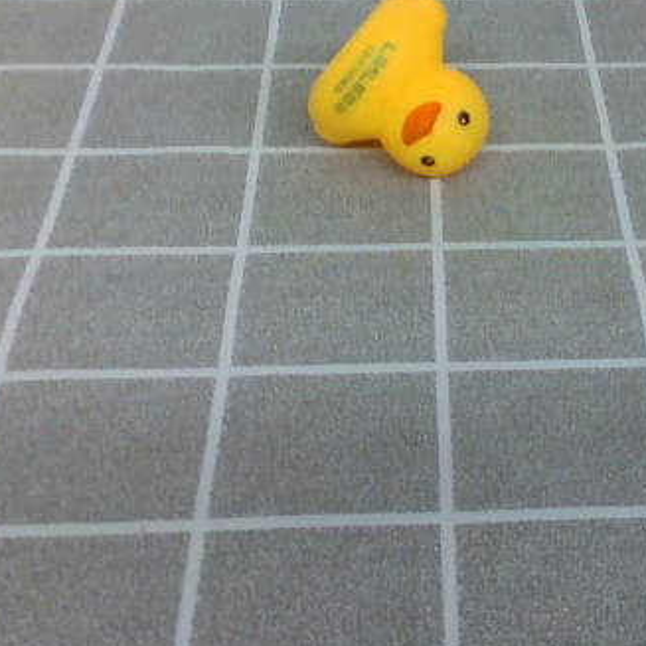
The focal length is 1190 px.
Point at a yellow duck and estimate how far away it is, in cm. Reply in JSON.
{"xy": [388, 87], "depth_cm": 29.4}
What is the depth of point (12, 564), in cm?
22.6
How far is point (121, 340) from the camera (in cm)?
26.7
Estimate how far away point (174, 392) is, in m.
0.257
